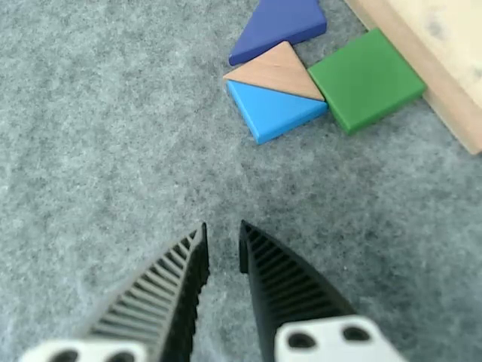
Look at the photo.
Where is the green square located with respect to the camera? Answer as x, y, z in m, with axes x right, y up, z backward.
(0.056, 0.042, -0.146)
